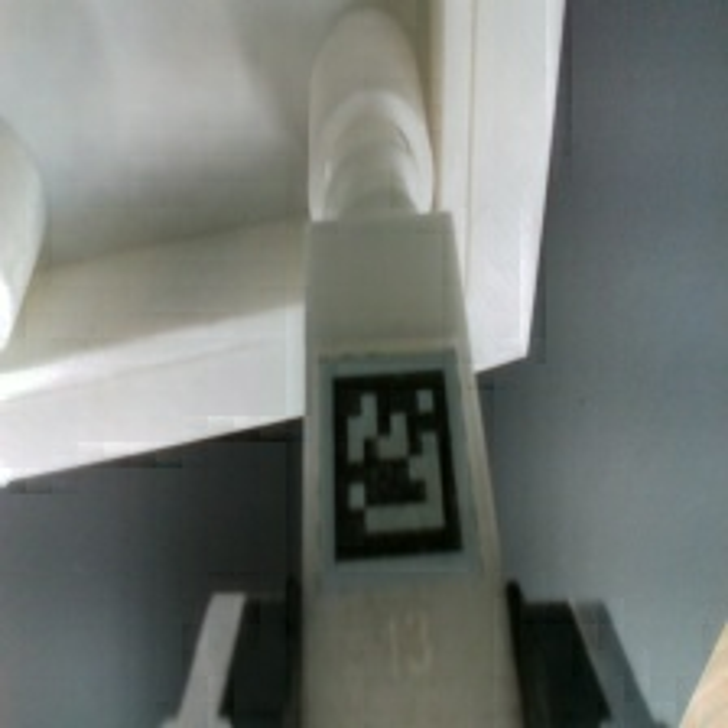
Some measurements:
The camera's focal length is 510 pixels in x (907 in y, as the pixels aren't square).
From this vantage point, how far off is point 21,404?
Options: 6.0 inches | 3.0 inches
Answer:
6.0 inches
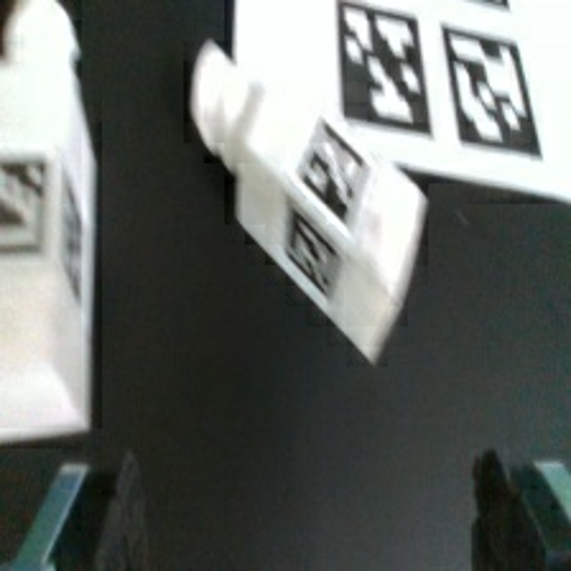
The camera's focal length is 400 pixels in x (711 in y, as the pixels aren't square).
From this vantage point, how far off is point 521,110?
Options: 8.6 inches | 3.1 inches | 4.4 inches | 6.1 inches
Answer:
8.6 inches
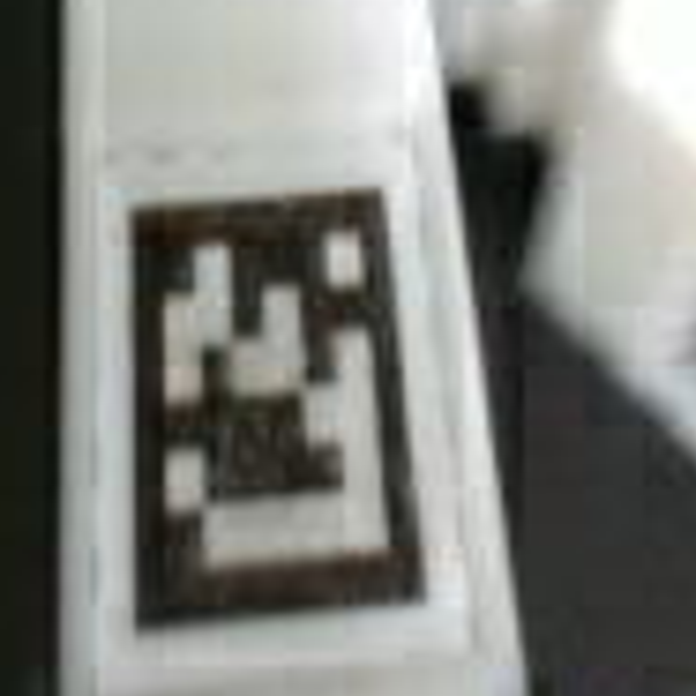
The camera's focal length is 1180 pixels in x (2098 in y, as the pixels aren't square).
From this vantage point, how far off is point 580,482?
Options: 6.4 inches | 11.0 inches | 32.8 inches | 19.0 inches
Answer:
6.4 inches
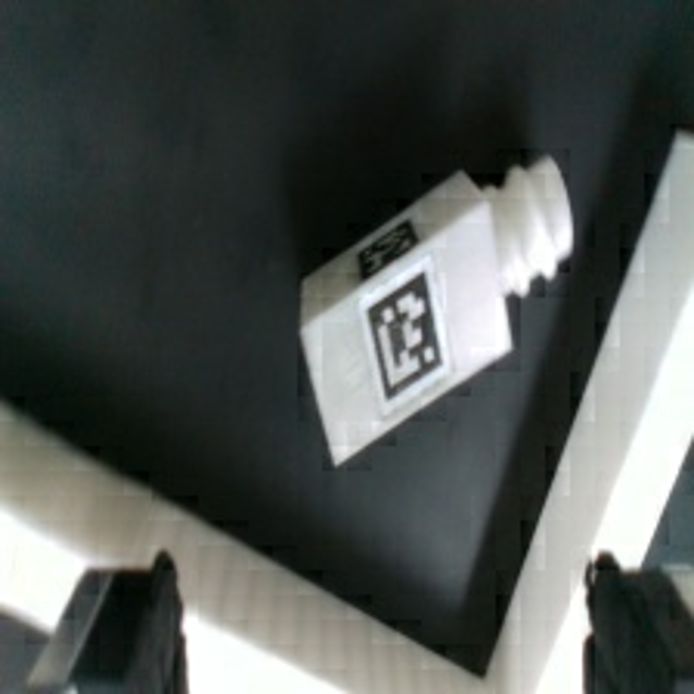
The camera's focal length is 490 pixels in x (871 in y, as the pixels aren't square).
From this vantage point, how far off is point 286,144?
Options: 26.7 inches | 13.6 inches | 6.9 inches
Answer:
6.9 inches
